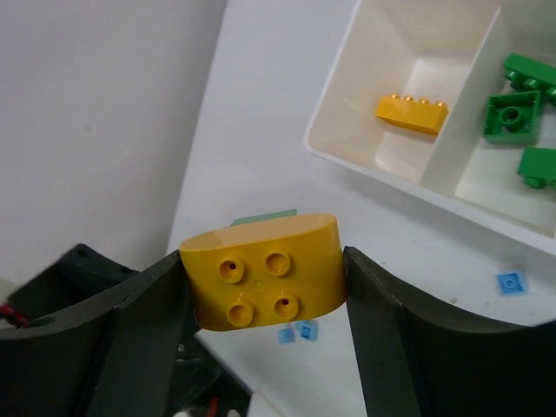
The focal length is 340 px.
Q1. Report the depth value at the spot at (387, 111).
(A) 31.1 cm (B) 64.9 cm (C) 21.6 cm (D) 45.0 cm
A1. A

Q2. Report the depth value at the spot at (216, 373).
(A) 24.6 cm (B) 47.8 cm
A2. B

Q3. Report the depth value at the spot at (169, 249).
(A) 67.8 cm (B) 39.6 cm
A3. A

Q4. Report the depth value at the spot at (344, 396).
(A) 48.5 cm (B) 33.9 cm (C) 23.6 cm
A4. B

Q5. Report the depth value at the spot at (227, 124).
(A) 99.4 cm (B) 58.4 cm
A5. B

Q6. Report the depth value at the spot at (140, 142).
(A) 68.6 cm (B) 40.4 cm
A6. A

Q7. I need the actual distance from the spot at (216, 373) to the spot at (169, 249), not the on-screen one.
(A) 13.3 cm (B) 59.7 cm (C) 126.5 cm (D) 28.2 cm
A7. D

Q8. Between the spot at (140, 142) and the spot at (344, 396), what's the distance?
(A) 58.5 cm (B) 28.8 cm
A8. A

